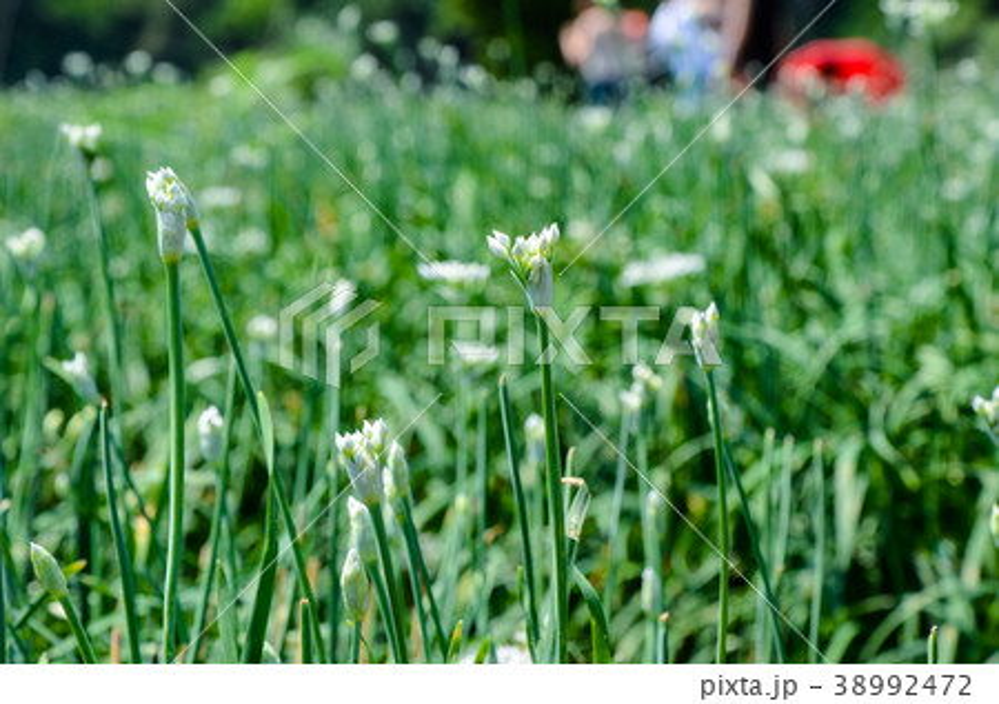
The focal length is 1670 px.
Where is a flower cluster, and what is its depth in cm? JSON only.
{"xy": [172, 212], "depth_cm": 53.4}
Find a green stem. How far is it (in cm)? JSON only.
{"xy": [254, 409], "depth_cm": 57.3}
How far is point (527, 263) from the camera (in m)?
0.515
